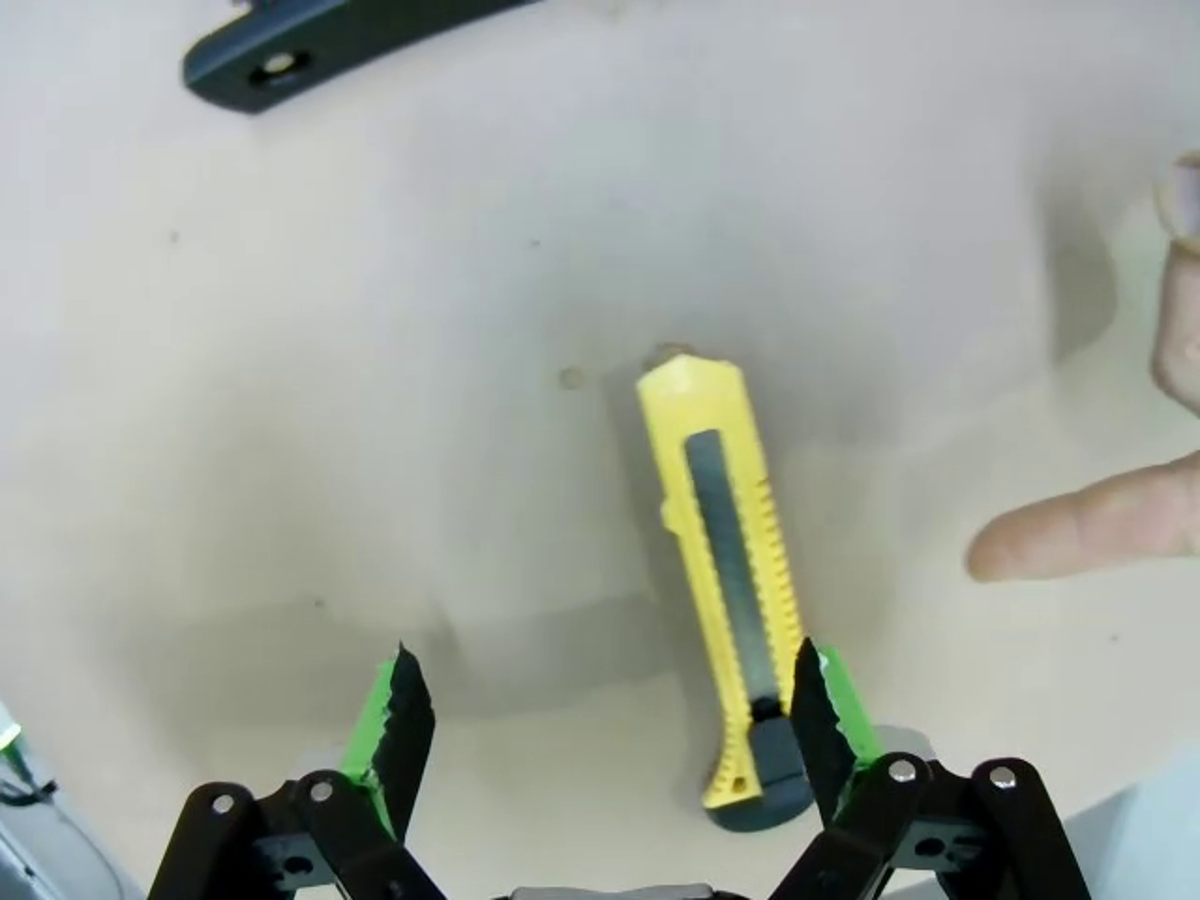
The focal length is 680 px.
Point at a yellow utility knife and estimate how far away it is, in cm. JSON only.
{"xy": [719, 507], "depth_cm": 15.8}
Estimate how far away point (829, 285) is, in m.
0.147
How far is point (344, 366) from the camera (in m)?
0.152
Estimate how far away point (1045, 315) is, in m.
0.149
